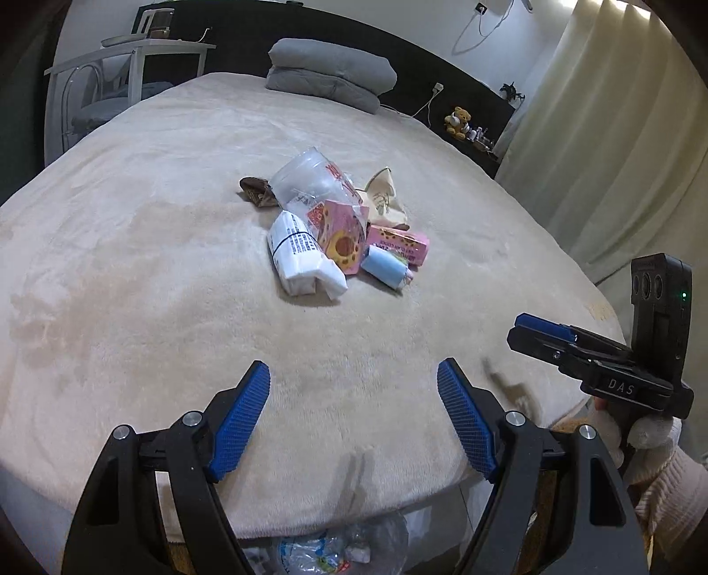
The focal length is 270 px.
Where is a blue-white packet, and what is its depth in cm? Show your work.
Position in the image: (385, 266)
Edge pixels: (378, 280), (395, 254)
Apparent span = sqrt((395 - 378)^2 + (280 - 254)^2) = 31 px
Physical span ≈ 2.8 cm
Distance = focal length * physical span / apparent span = 270 * 2.8 / 31 = 24.4 cm
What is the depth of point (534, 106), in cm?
136.4
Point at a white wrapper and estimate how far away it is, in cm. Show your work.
Position in the image: (301, 257)
Edge pixels: (279, 279), (319, 247)
Apparent span = sqrt((319 - 279)^2 + (279 - 247)^2) = 51 px
Physical span ≈ 3.8 cm
Distance = focal length * physical span / apparent span = 270 * 3.8 / 51 = 20.1 cm
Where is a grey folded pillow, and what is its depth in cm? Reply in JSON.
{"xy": [329, 70], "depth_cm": 102.5}
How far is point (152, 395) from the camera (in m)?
0.124
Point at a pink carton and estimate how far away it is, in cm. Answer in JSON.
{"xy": [341, 239], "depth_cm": 22.2}
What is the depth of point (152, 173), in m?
0.245
